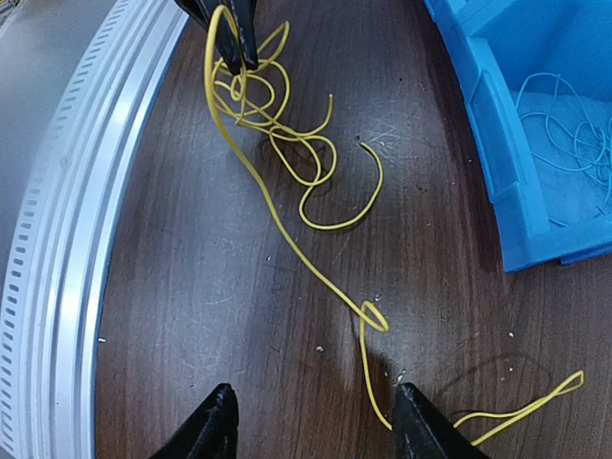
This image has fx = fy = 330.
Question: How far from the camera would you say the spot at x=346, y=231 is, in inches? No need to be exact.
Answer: I'd say 8 in.

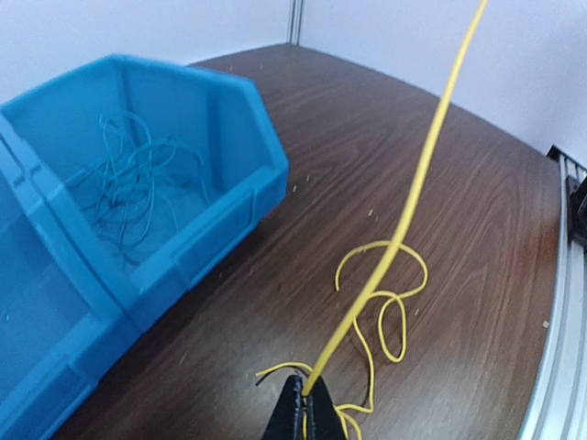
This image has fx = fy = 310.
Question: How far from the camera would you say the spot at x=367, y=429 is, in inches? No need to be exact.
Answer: I'd say 6 in.

